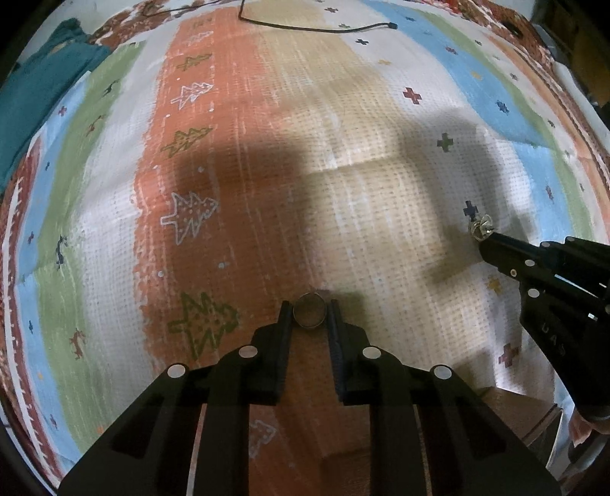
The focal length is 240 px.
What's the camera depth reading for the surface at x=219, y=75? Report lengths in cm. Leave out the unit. 16.4
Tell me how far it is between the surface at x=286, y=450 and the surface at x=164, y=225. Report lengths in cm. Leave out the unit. 15.6
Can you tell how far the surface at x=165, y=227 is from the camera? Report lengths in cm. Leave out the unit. 12.9
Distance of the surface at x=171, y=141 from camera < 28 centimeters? yep
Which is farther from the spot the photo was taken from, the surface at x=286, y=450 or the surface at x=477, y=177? surface at x=477, y=177
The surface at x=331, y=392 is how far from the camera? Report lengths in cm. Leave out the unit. 11.2
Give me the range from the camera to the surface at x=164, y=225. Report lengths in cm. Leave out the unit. 12.9
